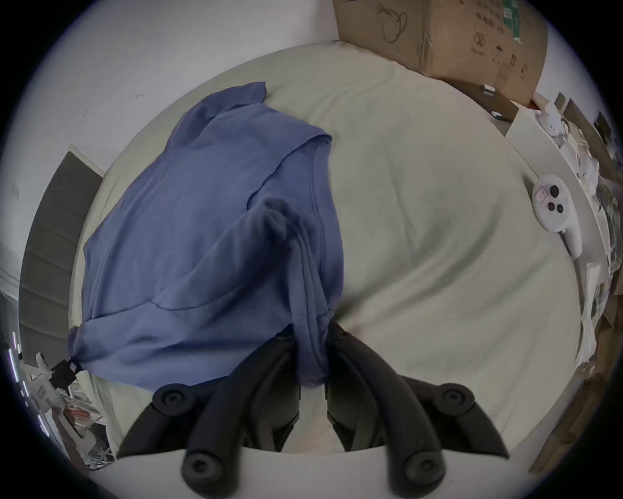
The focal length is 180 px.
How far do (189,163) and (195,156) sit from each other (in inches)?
0.56

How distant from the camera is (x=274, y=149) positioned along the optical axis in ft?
0.56

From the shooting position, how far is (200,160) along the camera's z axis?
202mm

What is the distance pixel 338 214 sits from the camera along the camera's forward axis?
132 mm

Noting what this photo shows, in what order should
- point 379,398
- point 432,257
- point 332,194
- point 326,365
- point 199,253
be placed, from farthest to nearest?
point 199,253
point 332,194
point 432,257
point 326,365
point 379,398

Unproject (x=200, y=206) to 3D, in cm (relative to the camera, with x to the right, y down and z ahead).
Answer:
(-12.2, -4.8, 17.7)

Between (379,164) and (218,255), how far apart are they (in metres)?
0.15

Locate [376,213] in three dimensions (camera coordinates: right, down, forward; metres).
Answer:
(0.047, -0.027, 0.127)

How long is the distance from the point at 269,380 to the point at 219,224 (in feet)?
0.48

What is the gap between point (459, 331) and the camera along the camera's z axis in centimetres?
8.8

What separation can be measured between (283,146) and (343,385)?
0.653 feet

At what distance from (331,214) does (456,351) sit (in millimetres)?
132

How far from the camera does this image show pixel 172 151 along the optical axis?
238 mm

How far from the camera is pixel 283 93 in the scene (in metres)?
0.23

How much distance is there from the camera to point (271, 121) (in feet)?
0.59

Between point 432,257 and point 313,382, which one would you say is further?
point 432,257

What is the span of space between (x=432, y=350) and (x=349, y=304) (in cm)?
6.4

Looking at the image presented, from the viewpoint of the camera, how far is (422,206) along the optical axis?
12.2 cm

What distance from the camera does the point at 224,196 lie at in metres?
0.17

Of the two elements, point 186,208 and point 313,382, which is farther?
point 186,208

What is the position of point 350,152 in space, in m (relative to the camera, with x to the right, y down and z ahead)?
(0.036, -0.088, 0.151)

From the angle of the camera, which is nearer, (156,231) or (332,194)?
(332,194)

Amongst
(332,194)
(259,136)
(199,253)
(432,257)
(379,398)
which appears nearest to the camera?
(379,398)
